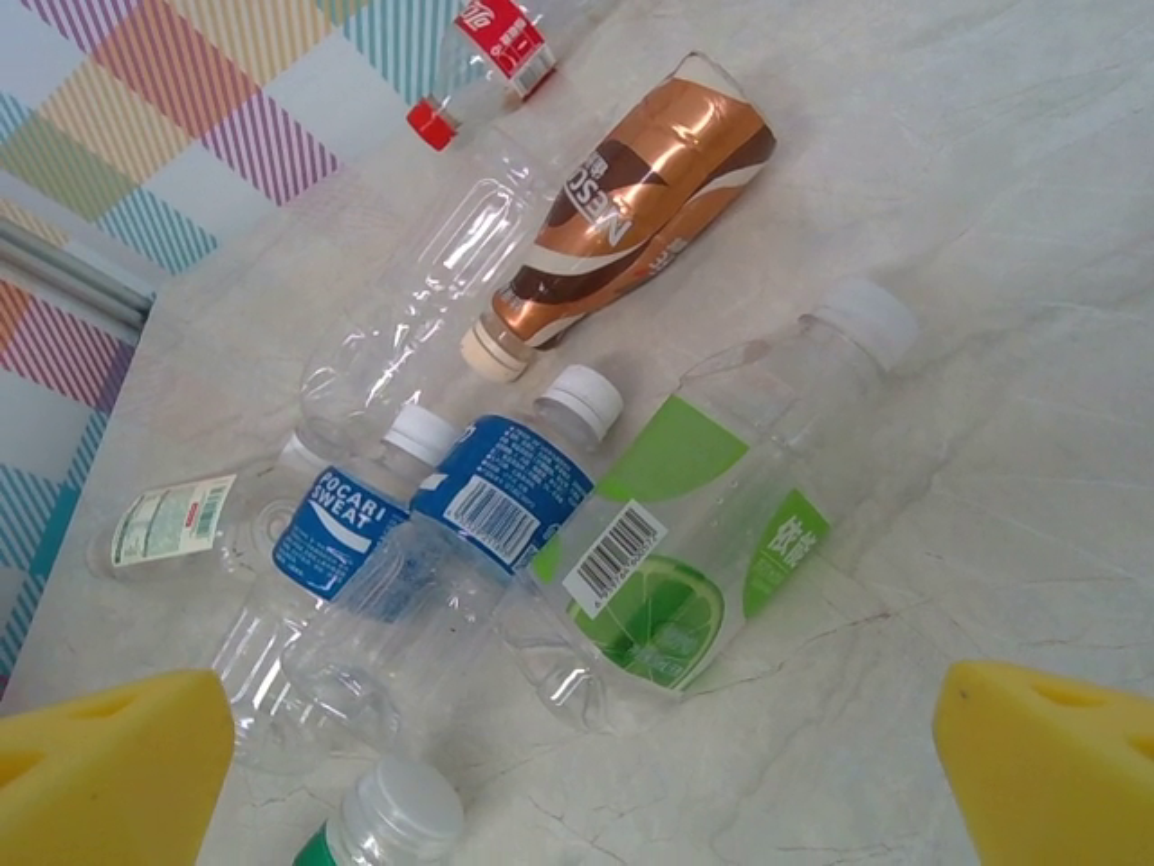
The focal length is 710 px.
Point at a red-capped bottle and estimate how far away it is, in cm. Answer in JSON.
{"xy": [476, 65], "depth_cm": 43.0}
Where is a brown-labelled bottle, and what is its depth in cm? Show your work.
Pixel: (622, 226)
Edges: (470, 368), (743, 95)
Size in the image = √((743 − 470)² + (368 − 95)²) = 386 px
Real size ≈ 16.4 cm
Distance from the camera = focal length × real size ÷ size in the image = 710 × 16.4 ÷ 386 = 30.2 cm
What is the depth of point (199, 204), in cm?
64.8
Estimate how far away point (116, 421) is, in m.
0.633
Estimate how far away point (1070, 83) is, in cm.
25.4
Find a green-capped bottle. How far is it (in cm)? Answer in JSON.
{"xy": [388, 823], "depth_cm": 23.4}
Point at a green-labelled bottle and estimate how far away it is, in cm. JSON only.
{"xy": [695, 552], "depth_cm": 19.9}
